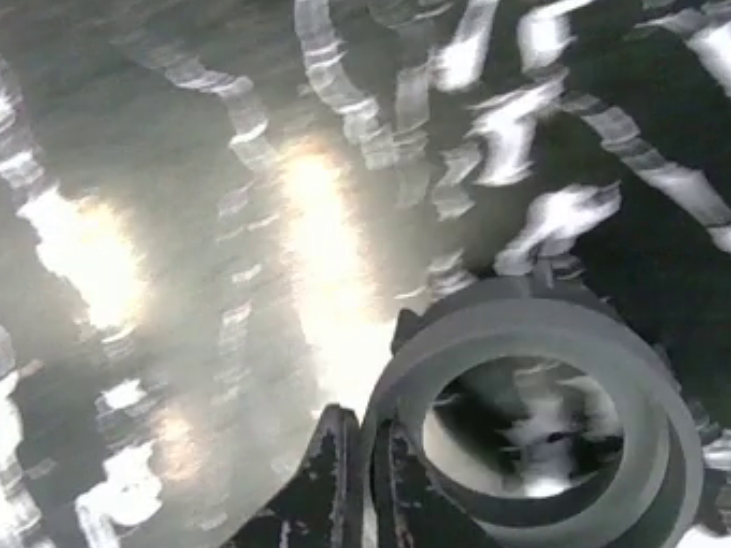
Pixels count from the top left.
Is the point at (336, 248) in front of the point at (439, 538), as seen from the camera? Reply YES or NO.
NO

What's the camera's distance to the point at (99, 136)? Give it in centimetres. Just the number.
18.3

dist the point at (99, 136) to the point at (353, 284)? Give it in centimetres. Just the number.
6.3

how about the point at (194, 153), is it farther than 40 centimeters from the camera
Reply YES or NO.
NO

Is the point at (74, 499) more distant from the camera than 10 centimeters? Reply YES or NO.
YES

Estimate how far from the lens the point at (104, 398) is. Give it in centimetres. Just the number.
20.7

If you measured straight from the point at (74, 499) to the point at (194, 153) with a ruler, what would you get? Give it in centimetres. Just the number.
10.5

